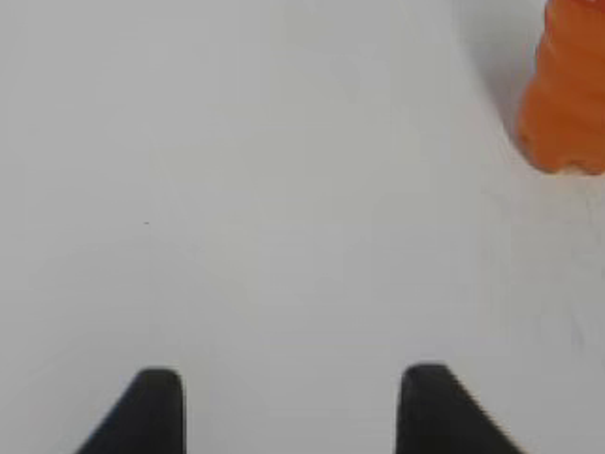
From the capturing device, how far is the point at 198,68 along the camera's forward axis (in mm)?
593

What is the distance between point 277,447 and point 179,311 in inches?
3.48

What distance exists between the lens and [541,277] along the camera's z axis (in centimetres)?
47.7

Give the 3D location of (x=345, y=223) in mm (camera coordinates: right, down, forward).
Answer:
(23, -2, 500)

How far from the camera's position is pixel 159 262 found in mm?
481

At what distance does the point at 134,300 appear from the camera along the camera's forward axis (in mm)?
464

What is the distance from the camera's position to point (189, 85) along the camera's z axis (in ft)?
1.905

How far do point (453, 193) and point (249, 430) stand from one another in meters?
0.183

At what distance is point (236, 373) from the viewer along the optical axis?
43.6 cm

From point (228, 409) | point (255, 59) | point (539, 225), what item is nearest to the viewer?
point (228, 409)

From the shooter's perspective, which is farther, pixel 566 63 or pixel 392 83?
pixel 392 83

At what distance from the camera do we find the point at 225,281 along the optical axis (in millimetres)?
473

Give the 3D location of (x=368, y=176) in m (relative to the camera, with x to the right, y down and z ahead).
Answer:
(0.037, -0.029, 0.525)

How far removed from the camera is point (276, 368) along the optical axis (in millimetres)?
438

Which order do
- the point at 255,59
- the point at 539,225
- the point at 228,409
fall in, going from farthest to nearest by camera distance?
1. the point at 255,59
2. the point at 539,225
3. the point at 228,409

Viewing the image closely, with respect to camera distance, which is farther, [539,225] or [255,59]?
[255,59]

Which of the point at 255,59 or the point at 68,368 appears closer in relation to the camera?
the point at 68,368

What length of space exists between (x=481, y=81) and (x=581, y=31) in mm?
121

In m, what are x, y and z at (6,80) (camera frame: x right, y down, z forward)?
(-0.190, -0.094, 0.585)

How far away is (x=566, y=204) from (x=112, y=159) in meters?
0.256

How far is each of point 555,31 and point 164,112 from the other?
0.233 metres

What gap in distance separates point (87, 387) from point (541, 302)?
22.2 cm

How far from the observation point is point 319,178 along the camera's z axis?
1.721 ft
